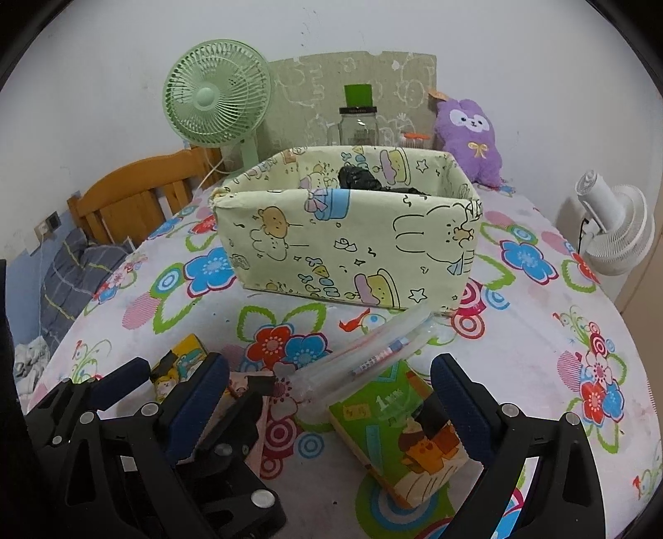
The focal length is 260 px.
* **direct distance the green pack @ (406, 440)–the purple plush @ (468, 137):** 52 centimeters
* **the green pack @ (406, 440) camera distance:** 10 centimeters
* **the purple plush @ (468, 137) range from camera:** 38 centimeters
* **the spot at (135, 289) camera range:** 26 centimeters
